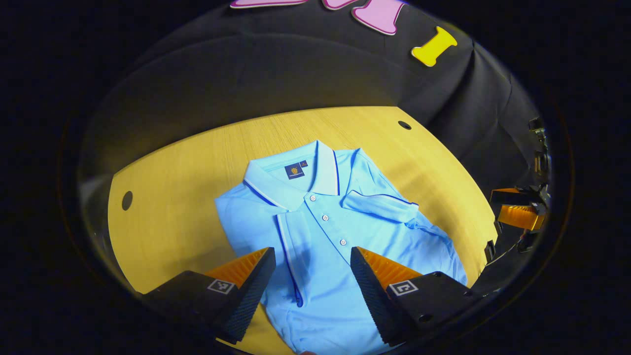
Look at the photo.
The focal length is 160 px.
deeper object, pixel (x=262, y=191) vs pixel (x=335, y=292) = pixel (x=262, y=191)
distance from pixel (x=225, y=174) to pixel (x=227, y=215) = 90 millimetres
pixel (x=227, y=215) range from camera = 204 millimetres
